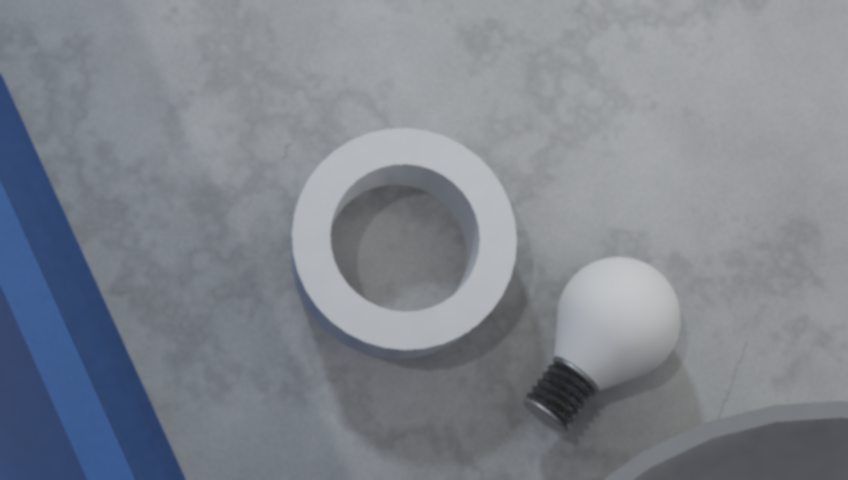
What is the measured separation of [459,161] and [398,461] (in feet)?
0.220

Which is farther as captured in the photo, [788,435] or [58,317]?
[788,435]

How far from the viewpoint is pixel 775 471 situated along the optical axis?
0.870ft

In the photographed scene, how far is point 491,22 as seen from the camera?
31.0cm

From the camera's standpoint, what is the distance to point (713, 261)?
305mm

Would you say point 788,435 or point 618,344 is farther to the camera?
point 618,344

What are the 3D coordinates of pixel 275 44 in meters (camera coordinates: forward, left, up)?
(0.302, 0.034, 0.045)

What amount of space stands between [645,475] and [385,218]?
0.087m

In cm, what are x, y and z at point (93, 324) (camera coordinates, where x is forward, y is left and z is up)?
(21.8, 5.5, -1.4)

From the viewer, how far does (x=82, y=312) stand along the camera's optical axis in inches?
8.11

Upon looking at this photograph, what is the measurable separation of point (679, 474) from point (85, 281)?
0.399 ft

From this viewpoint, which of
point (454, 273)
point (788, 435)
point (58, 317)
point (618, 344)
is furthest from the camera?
point (454, 273)

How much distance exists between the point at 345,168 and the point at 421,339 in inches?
1.57

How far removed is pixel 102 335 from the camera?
0.747 ft

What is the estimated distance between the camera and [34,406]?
278 mm

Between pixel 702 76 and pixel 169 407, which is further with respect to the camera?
pixel 702 76

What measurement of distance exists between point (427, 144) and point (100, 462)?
13.4 centimetres

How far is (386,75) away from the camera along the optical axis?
30.4 centimetres

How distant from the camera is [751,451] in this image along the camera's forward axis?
256 millimetres

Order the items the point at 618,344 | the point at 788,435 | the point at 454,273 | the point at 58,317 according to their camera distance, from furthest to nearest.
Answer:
the point at 454,273
the point at 618,344
the point at 788,435
the point at 58,317

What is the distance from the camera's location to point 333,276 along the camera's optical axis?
0.274 meters

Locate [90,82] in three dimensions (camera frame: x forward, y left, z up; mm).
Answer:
(295, 75, 36)
